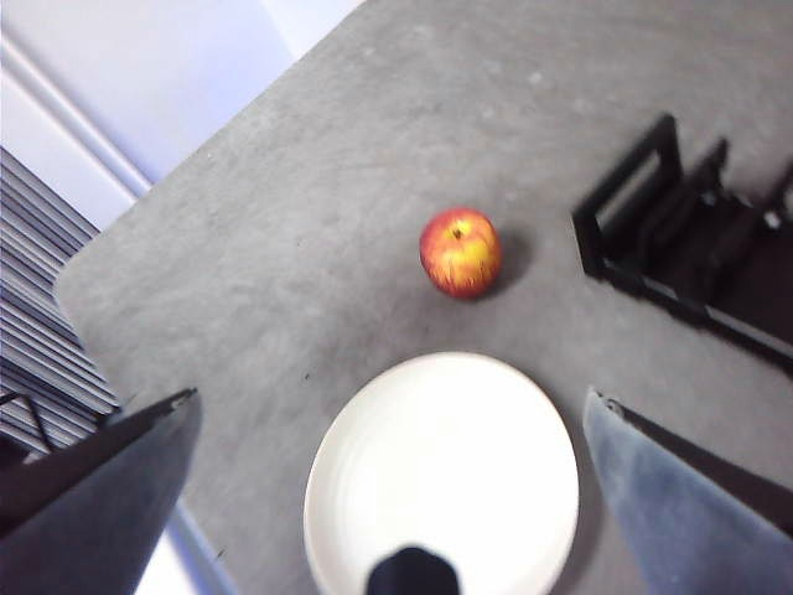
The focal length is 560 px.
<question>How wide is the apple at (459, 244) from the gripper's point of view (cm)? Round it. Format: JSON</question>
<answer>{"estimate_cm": 7}</answer>
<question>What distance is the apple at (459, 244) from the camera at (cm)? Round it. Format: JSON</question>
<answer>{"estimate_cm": 46}</answer>
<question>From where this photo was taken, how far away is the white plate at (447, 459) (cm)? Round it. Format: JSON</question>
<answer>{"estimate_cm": 43}</answer>
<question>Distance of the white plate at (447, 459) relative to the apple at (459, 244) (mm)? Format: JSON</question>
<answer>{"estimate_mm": 172}</answer>
